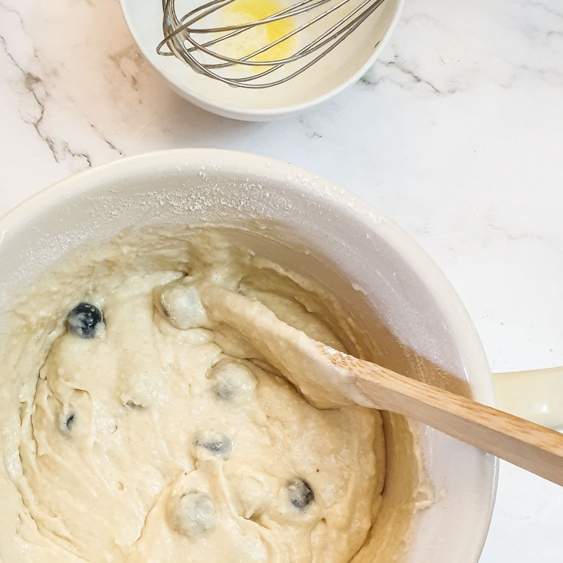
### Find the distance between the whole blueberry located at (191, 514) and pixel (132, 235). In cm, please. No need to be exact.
10

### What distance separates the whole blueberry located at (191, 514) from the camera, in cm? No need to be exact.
35

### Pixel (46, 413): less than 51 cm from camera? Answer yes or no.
Yes.

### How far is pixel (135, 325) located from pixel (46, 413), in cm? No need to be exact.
4

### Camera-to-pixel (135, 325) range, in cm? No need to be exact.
36

